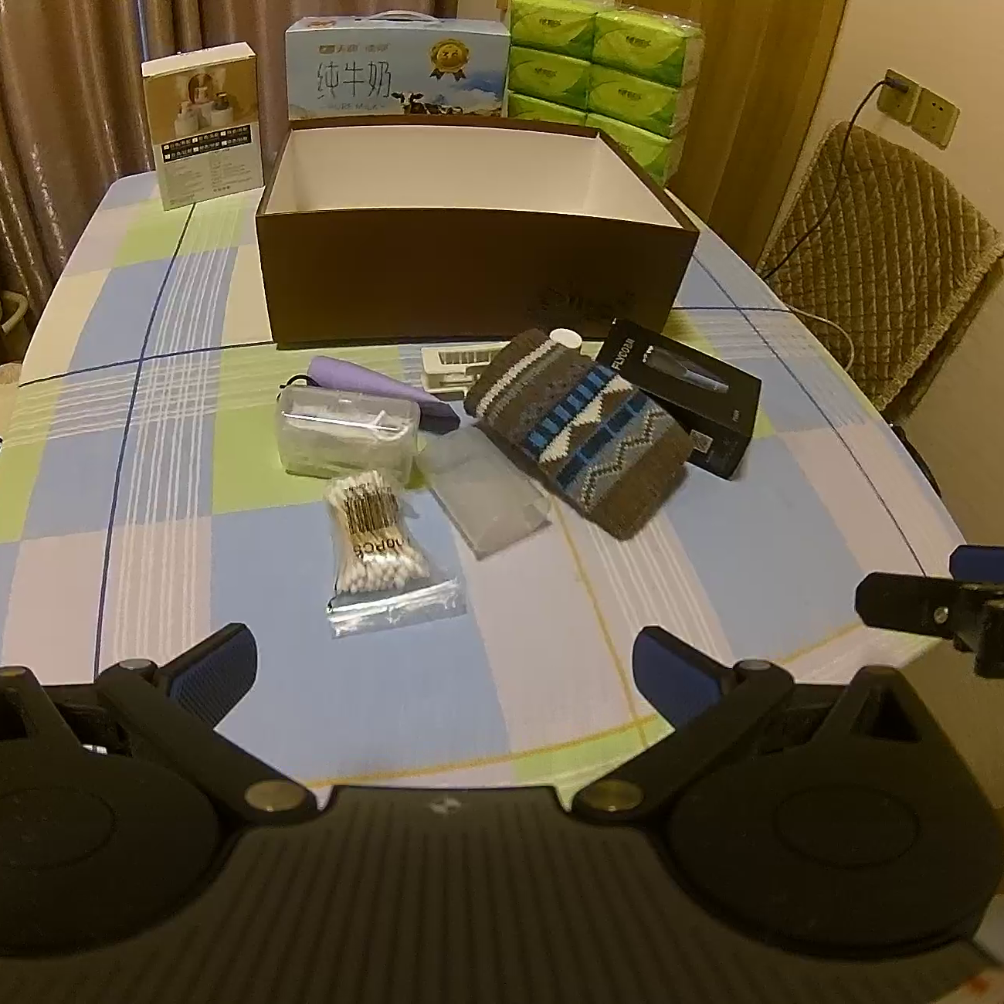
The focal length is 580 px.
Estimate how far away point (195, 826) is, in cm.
5.2
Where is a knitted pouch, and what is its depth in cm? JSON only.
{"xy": [604, 444], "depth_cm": 35.4}
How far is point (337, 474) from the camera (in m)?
0.362
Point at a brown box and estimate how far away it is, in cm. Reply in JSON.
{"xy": [458, 228], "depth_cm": 37.9}
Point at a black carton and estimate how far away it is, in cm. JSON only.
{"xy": [711, 395], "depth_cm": 38.2}
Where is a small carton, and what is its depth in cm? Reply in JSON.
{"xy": [200, 96], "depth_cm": 49.0}
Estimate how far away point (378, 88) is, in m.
0.577
